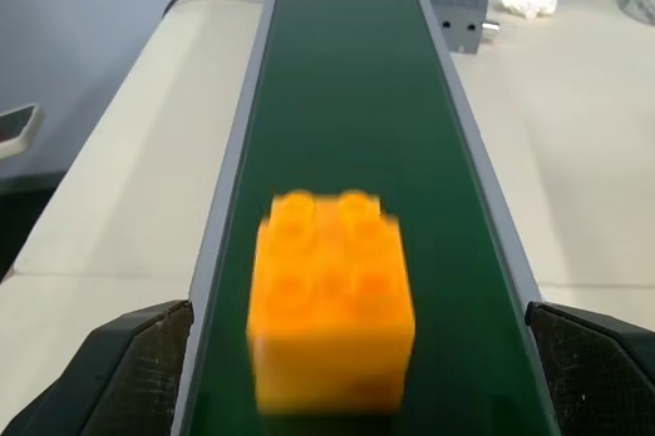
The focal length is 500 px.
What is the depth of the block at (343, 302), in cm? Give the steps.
Physical size: about 3.0 cm
Endpoints: (249, 304), (411, 302)
Apparent size = sqrt((411 - 249)^2 + (304 - 302)^2) = 162 px
Distance from the camera = focal length * physical size / apparent size = 500 * 3.0 / 162 = 9.3 cm
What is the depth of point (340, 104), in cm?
18.9
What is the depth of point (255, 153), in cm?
16.8
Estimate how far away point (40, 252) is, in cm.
24.5
